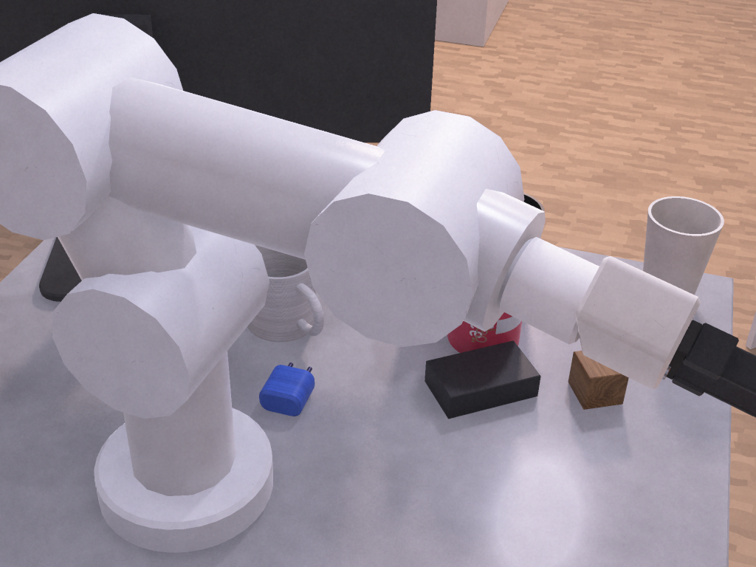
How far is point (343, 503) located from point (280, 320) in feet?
0.72

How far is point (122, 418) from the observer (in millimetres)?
910

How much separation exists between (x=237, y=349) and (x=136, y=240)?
0.34m

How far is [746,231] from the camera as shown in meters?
2.35

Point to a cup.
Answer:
[677, 248]

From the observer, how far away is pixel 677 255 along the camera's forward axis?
1.01m

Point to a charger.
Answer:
(287, 390)

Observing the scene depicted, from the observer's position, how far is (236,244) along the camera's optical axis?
2.409ft

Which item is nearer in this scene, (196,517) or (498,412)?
(196,517)

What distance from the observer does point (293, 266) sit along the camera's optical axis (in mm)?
1030

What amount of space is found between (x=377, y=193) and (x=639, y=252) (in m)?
1.78

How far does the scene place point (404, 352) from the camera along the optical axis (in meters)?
0.99

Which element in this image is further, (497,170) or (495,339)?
(495,339)

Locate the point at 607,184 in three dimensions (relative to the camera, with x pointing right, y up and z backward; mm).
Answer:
(572, 246, -2510)

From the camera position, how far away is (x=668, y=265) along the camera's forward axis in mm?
1018

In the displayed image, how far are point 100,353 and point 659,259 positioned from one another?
583mm

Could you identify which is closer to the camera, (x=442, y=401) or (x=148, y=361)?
(x=148, y=361)

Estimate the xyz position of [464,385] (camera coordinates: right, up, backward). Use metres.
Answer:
(0.079, -0.093, -0.916)

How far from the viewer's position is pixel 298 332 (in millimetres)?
1003
